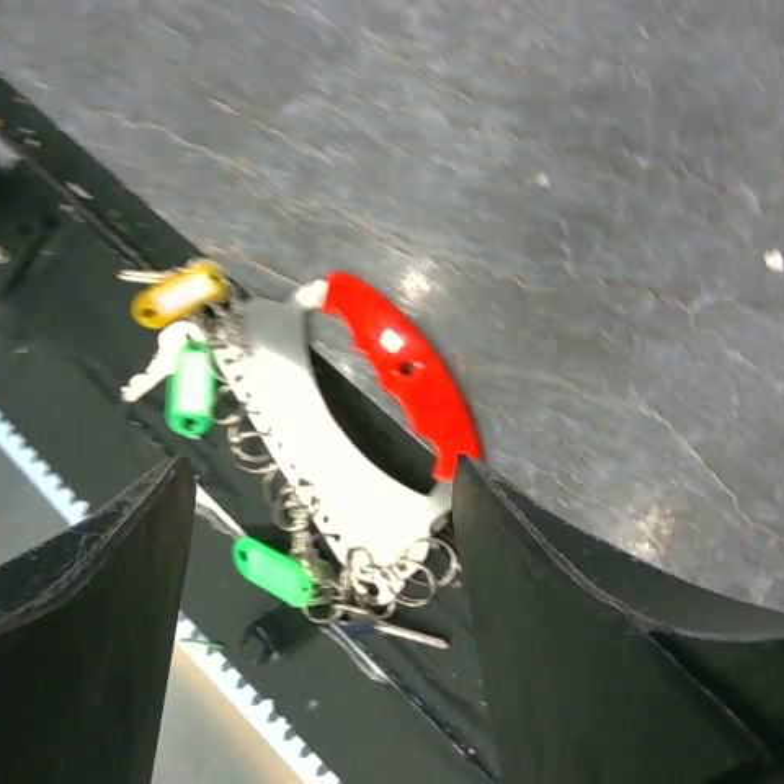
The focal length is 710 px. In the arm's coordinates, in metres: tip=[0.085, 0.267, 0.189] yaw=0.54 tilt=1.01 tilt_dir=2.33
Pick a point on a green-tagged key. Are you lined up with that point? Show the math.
Green-tagged key: at (270, 570)
Where the gripper would land if lowered vertically: (458, 465)
Gap right in the picture ≈ -0.083 m
Gap up in the picture ≈ -0.047 m
Picture right, in the arm's axes = (cos(yaw), sin(yaw)) = (cos(0.54), sin(0.54)) = (0.858, 0.514)
Picture up, in the arm's axes = (-sin(yaw), cos(yaw)) = (-0.514, 0.858)
Move = gap right × picture right + gap up × picture up = -0.083 × (0.858, 0.514) + (-0.047) × (-0.514, 0.858) = (-0.047, -0.083) m
Target = tip + move = (0.085, 0.267) + (-0.047, -0.083) = (0.038, 0.184) m
Distance to move = √((-0.047)² + (-0.083)²) = 0.095 m
Lined up (within 0.02 m)? 0.095 ≥ 0.02, so no
